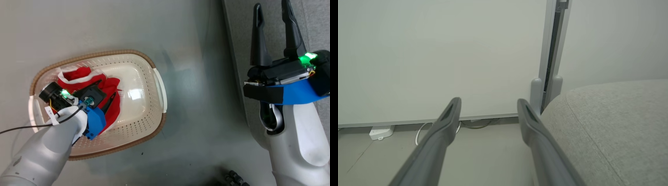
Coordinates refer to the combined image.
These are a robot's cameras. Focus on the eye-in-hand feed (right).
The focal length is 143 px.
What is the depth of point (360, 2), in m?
0.390
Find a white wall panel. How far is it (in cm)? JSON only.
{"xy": [421, 49], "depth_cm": 46.8}
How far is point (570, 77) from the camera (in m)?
0.554
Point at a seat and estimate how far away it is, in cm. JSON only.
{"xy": [619, 131], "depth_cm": 17.0}
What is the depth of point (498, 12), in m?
0.422
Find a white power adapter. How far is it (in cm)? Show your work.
Pixel: (380, 132)
Edges: (369, 133), (392, 132)
Apparent size = √((392 − 369)² + (133 − 132)²) = 23 px
True size ≈ 10.4 cm
Depth = focal length × true size ÷ apparent size = 143 × 10.4 ÷ 23 = 64.7 cm
